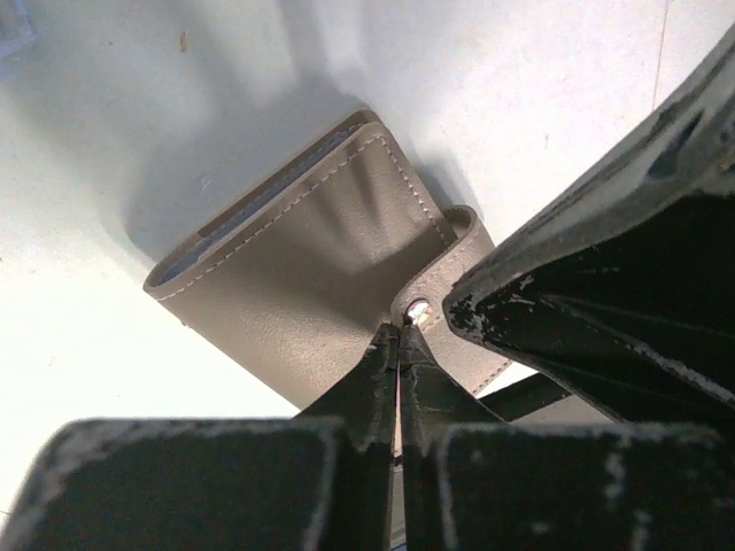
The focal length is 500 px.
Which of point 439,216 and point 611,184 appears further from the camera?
point 439,216

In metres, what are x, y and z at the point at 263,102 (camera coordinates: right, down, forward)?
(-0.026, -0.044, 0.127)

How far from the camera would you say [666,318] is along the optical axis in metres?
0.078

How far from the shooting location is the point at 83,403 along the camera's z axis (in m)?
0.158

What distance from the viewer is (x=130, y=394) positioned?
0.529ft

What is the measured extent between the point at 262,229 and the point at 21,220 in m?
0.058

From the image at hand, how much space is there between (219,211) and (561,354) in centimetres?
9.5

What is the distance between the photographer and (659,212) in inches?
2.54

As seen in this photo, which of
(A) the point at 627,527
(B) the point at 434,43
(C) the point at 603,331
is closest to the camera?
(A) the point at 627,527

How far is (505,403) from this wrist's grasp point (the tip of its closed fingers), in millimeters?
94

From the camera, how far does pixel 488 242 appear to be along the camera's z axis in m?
0.151

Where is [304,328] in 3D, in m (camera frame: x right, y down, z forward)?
(-0.018, 0.016, 0.146)

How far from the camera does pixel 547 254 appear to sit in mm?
83

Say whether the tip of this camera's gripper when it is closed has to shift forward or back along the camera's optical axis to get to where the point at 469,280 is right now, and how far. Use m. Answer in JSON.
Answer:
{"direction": "back", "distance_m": 0.037}

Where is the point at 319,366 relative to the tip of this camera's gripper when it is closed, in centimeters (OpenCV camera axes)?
(-2.5, 0.9, 0.6)

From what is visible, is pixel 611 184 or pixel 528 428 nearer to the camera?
pixel 528 428

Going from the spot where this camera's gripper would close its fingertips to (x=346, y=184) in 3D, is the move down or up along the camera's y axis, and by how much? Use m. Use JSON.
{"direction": "up", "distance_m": 0.043}

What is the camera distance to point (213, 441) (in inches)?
1.36

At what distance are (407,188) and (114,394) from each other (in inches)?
4.37

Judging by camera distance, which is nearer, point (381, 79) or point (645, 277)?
point (645, 277)

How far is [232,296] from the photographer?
135 millimetres

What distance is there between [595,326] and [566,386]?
22 millimetres

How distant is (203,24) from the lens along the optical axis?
0.379 ft

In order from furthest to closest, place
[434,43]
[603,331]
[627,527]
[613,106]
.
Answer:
[613,106] > [434,43] > [603,331] > [627,527]

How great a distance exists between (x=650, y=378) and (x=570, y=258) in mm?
29

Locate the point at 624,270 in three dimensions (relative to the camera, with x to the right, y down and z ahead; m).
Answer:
(0.042, -0.001, 0.078)
